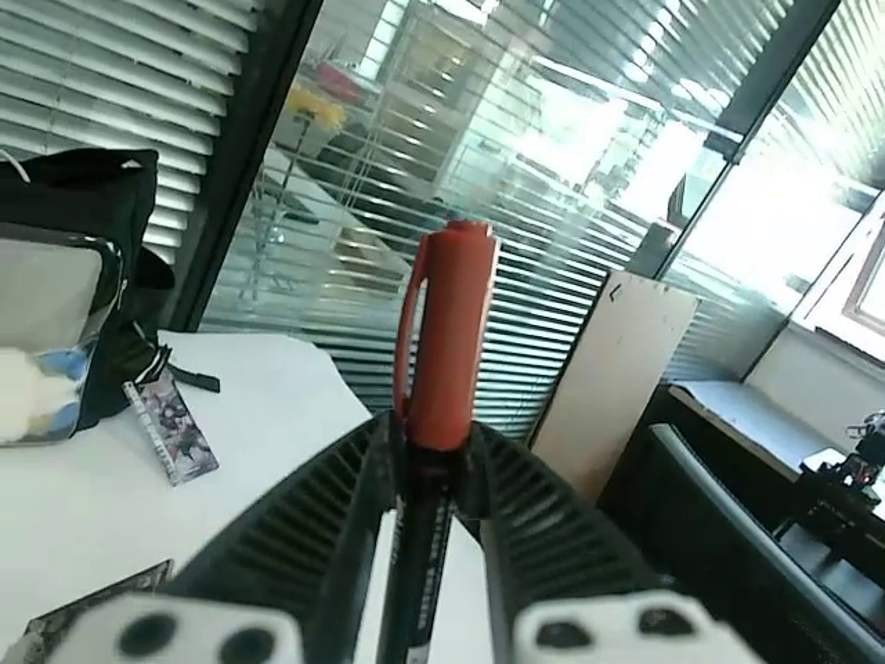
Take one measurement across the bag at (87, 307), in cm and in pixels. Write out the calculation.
Physical size ≈ 22.3 cm
Edges: (87, 150), (87, 426)
Size in the image = 426 − 150 = 276 px
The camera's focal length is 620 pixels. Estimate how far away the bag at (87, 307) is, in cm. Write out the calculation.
Depth = focal length × physical size ÷ size in the image = 620 × 22.3 ÷ 276 = 50.1 cm
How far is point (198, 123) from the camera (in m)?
0.643
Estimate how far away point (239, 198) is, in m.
0.690
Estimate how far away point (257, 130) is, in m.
0.667
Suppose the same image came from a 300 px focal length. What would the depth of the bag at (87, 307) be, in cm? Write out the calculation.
Depth = focal length × physical size ÷ size in the image = 300 × 22.3 ÷ 276 = 24.2 cm
